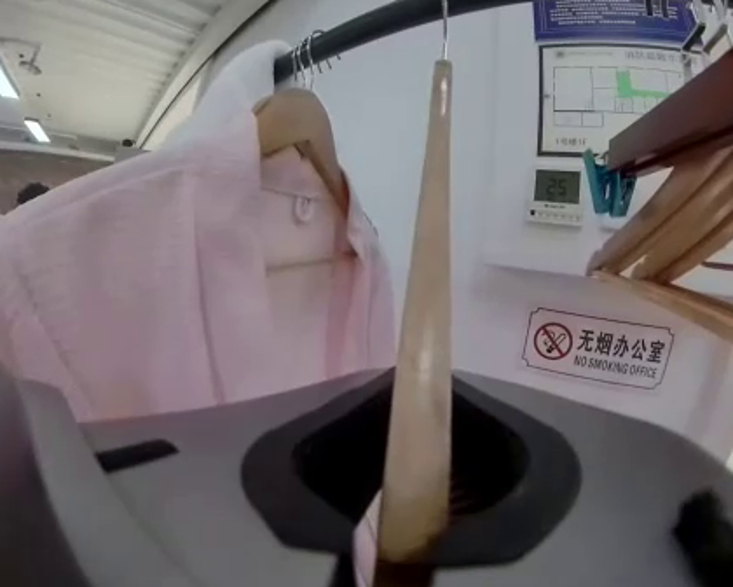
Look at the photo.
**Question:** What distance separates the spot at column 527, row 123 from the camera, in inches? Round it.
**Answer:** About 12 inches

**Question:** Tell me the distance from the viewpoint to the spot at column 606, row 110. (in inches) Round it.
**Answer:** About 9 inches

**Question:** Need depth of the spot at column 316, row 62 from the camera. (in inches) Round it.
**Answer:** About 7 inches

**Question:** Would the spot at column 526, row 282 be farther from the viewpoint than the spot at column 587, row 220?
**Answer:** Yes

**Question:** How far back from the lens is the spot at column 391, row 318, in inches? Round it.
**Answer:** About 17 inches

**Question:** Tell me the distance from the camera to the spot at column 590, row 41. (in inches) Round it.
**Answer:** About 8 inches

